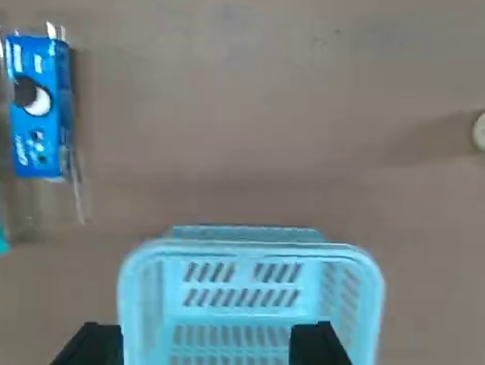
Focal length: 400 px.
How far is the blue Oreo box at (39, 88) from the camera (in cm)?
49.6
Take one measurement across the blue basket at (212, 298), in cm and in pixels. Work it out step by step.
Physical size ~ 32.3 cm
Opposite edges: (121, 318), (380, 318)
Size in pixels = 380 - 121 = 259 px
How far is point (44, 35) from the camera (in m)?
0.557
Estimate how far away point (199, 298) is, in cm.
67.7
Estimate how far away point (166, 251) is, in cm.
46.1
